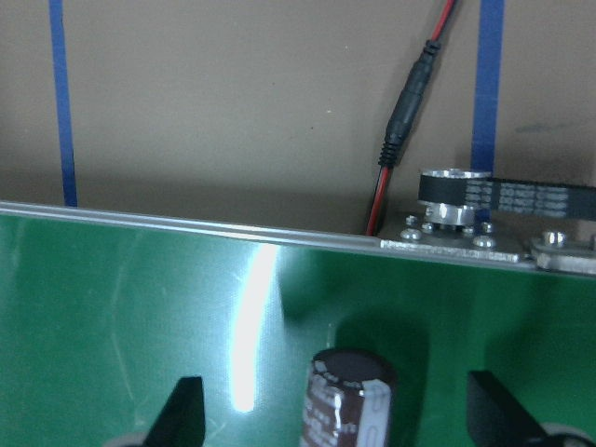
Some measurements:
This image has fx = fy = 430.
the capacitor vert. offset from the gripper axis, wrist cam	0.1 in down
